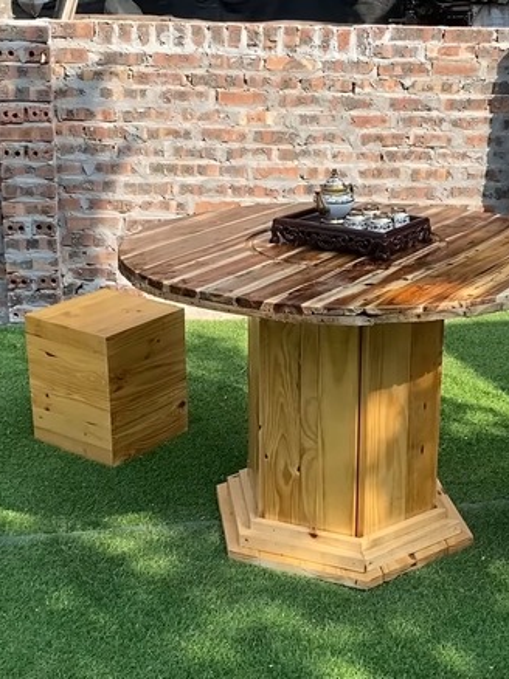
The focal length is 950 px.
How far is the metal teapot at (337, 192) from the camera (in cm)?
268.9
